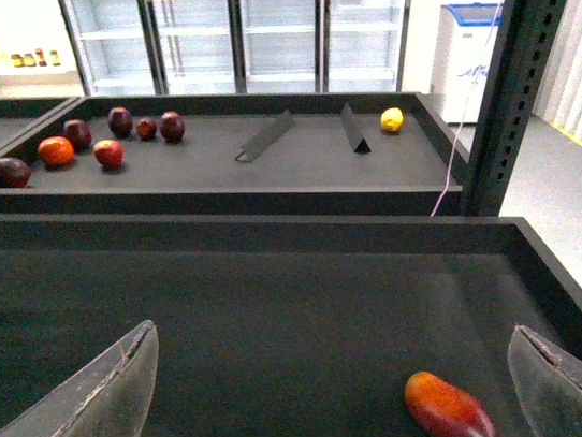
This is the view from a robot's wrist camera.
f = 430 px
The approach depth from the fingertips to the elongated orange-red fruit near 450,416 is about 24.3cm.
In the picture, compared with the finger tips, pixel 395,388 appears lower.
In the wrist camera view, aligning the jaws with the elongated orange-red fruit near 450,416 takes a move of 16.4cm to the right and 34.0cm down.
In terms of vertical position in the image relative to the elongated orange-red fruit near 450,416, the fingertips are further up.
